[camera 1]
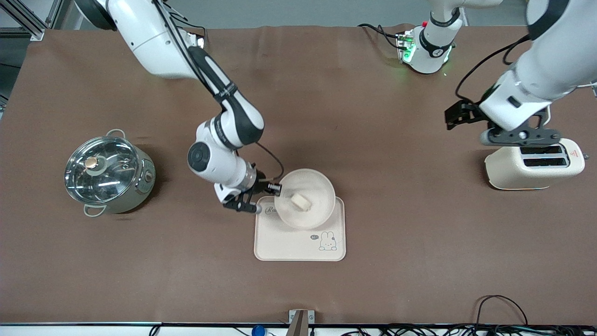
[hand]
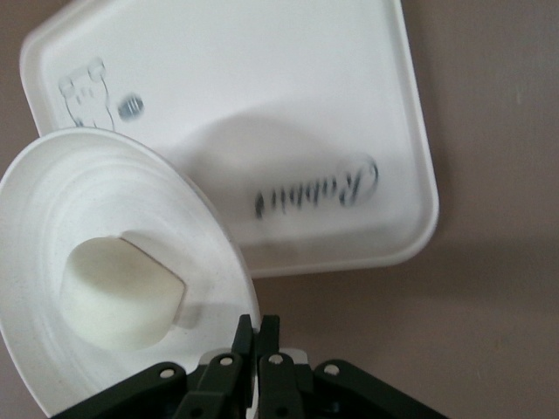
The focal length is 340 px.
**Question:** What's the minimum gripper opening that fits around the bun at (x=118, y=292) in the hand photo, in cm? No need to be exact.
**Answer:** 6 centimetres

